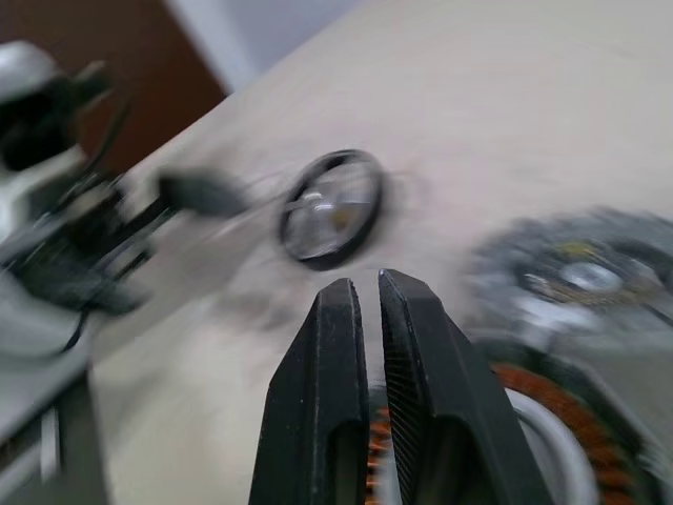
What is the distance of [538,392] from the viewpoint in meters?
0.127

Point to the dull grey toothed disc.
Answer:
(589, 276)

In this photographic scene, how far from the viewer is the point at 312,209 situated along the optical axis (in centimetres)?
28.6

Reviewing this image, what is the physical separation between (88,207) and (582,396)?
241 mm

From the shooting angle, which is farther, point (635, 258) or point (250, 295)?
point (250, 295)

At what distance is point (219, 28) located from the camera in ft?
2.954

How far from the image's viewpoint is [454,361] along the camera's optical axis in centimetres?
6.6

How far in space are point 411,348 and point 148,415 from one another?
24.1 centimetres

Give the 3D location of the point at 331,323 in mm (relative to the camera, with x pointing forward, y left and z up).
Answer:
(72, 0, -12)

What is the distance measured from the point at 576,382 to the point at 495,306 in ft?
0.127

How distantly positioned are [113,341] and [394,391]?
33.3 cm

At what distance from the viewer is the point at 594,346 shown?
13.8cm

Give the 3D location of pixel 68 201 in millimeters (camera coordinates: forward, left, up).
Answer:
(220, 142, 28)

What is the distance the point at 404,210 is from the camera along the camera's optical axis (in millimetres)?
263

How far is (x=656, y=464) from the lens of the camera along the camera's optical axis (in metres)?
0.116

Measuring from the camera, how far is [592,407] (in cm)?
12.3

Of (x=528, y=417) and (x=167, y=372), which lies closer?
(x=528, y=417)

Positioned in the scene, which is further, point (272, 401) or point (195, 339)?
point (195, 339)
